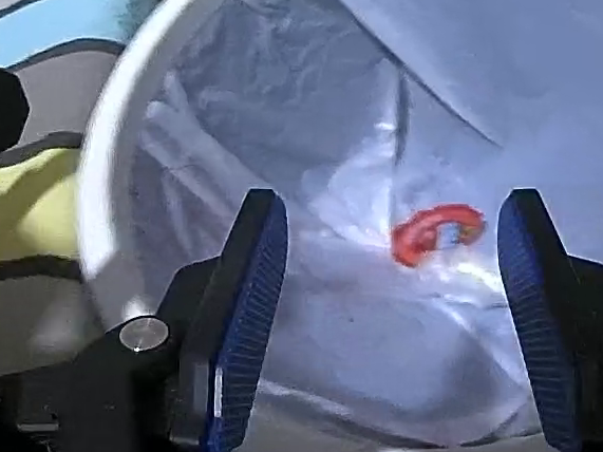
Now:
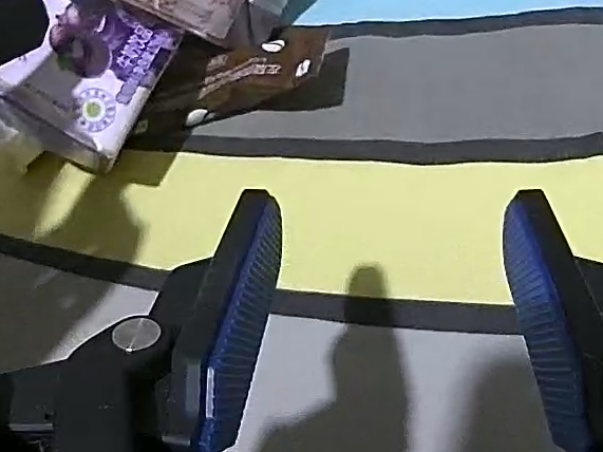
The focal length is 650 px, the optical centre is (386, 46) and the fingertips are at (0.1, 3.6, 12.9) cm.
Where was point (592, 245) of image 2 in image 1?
[38, 234]
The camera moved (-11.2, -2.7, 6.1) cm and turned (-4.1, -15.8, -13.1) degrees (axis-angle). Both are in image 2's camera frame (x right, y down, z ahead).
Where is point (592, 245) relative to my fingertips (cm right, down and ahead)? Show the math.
Match in image 1: (38, 234)
Lens distortion: too large to triangulate
Estimated depth ≈ 14.0 cm
Right of the camera ≈ 4.8 cm
Down from the camera ≈ 4.6 cm
From the fingertips = (right, down, depth) - fingertips = (4.8, 4.6, 14.0) - (0.1, 3.6, 12.9) = (4.7, 1.0, 1.1) cm
Would the fingertips close on that exact spot? maybe
